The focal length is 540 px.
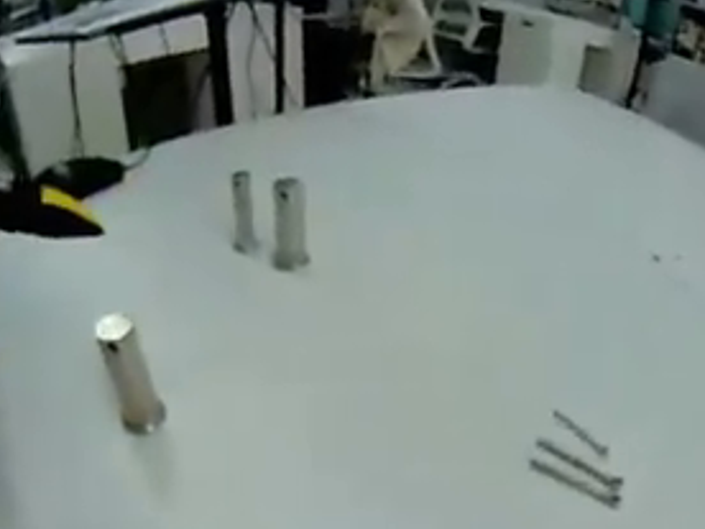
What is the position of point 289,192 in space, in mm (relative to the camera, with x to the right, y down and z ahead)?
(-40, -48, 356)

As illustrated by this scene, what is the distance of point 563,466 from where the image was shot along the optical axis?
0.249 meters

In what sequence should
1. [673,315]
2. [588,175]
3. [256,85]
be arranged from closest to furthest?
[673,315]
[588,175]
[256,85]

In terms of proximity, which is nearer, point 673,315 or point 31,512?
point 31,512

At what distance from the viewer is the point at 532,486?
0.780ft

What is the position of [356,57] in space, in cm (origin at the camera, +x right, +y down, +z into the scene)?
(2.5, -95.7, 235.7)

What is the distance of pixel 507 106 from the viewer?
0.834 meters

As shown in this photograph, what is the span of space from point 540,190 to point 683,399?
0.295m

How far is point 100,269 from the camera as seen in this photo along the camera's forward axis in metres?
0.387

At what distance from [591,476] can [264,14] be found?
81.26 inches

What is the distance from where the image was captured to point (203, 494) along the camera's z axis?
226mm

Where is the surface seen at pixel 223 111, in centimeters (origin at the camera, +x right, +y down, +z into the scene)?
(-23.6, -30.1, 98.6)

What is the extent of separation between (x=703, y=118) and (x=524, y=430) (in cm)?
95.2

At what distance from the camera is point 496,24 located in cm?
334.7

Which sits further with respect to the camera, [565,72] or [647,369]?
[565,72]

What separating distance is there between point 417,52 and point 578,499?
245.4 cm

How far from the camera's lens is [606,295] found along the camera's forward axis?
1.270ft

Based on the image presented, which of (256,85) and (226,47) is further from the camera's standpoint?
(256,85)

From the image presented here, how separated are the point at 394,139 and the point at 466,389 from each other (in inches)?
16.13

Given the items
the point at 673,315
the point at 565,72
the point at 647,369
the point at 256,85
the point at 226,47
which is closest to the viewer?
the point at 647,369

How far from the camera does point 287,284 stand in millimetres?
370

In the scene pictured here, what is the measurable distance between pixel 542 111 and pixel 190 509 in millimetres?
821

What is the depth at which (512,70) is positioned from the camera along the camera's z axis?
10.751ft
